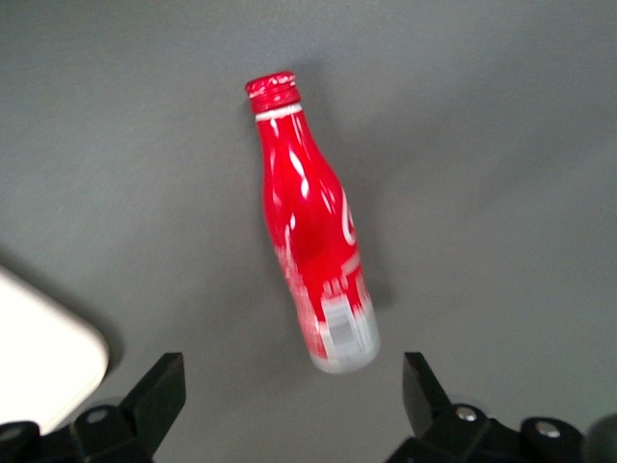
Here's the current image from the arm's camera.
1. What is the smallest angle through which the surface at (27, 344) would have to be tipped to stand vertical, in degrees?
89°
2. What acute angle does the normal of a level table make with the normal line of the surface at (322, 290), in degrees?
9°
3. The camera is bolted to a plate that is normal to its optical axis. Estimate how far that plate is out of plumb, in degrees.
71°
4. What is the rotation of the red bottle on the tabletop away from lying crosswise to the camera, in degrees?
74°
